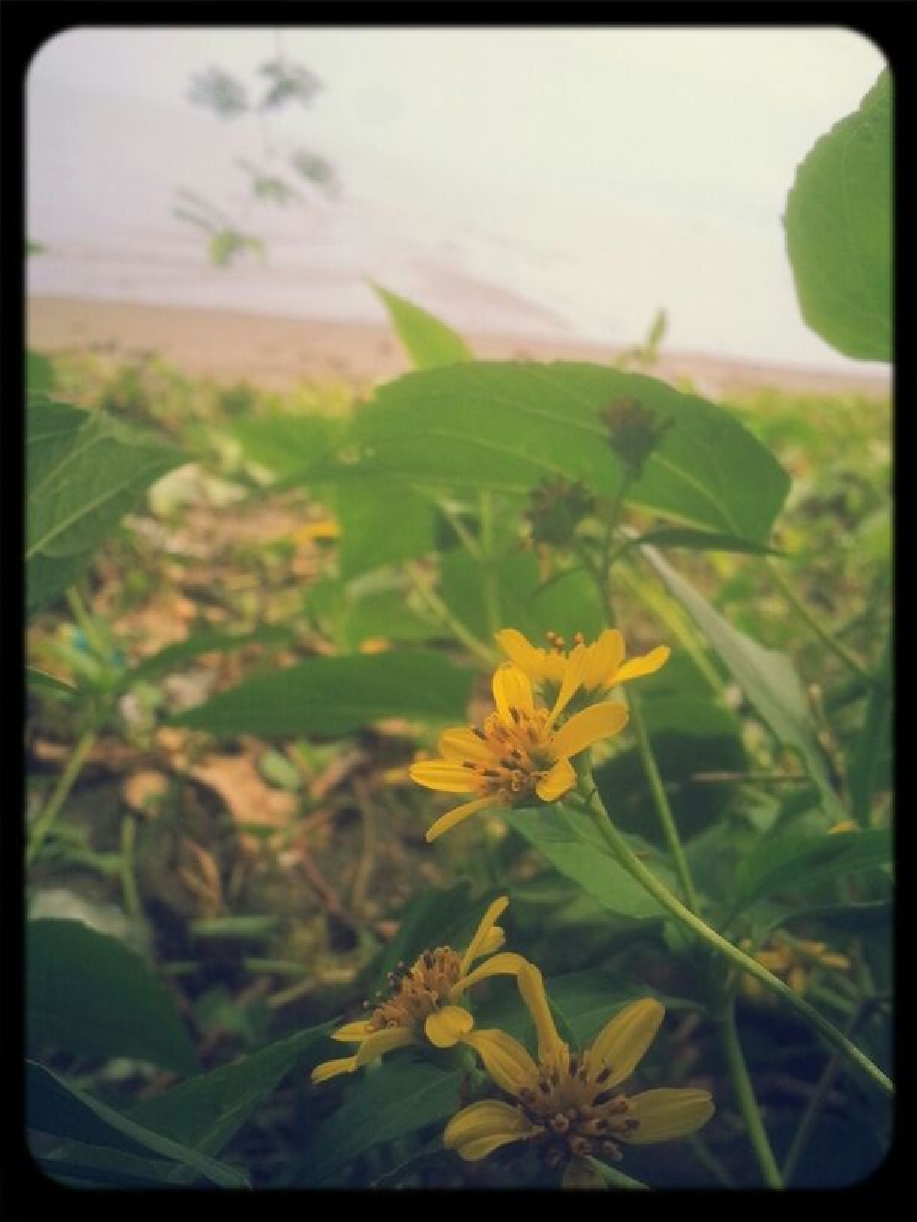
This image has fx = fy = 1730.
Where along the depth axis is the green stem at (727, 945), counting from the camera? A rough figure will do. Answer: 0.19 m from the camera.
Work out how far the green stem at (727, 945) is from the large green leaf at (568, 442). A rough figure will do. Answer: About 0.08 m apart.
